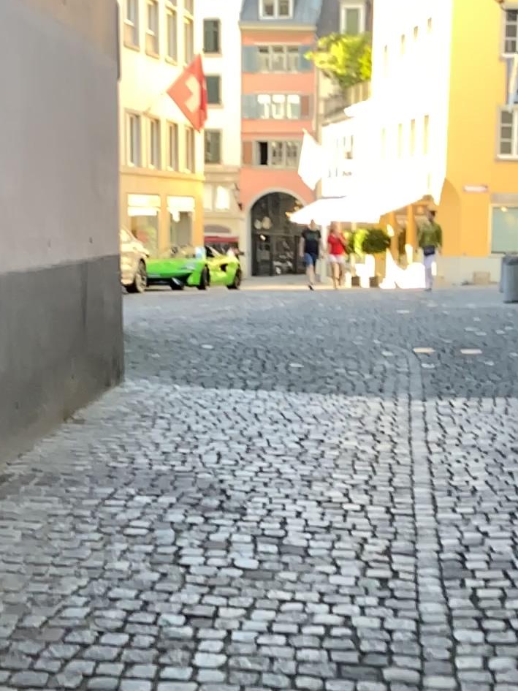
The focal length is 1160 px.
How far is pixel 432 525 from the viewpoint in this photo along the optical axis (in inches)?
186

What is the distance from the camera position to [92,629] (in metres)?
3.51

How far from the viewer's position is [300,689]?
3.10 metres

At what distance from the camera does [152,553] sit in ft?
14.2
